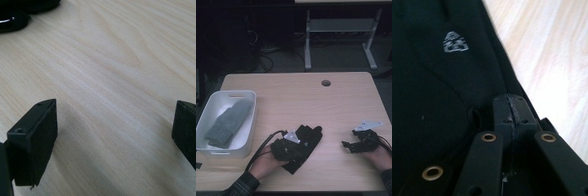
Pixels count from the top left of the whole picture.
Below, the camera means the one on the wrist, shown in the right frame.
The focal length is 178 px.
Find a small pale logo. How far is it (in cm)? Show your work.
Location: (455, 42)
Endpoints: (442, 42), (464, 40)
Size in the image = √((464 − 442)² + (42 − 40)²) = 22 px
Physical size ≈ 1.5 cm
Distance from the camera = focal length × physical size ÷ size in the image = 178 × 1.5 ÷ 22 = 12.1 cm
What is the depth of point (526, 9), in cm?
15.9
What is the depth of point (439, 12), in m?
0.127
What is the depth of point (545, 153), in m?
0.062
